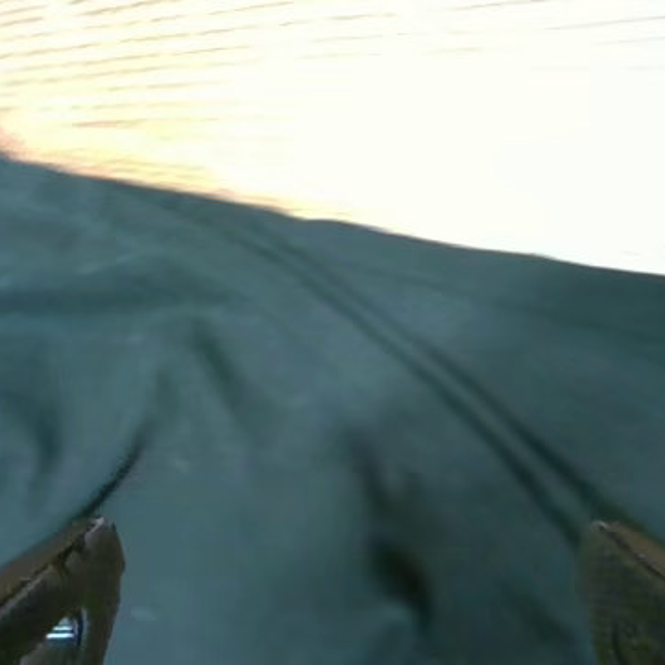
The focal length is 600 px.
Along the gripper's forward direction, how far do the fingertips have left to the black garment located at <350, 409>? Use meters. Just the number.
0.093
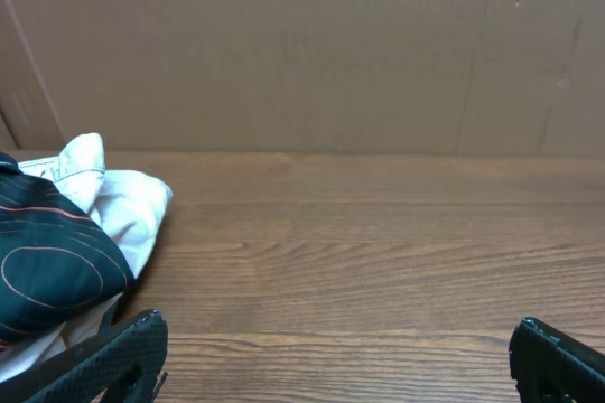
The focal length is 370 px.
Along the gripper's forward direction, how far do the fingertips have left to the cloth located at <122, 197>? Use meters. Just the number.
0.252
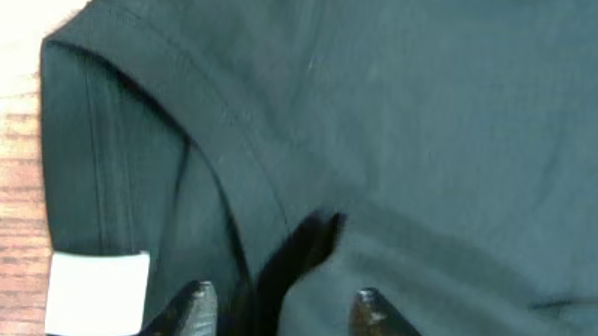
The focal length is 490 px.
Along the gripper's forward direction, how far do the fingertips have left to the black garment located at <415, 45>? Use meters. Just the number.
0.146
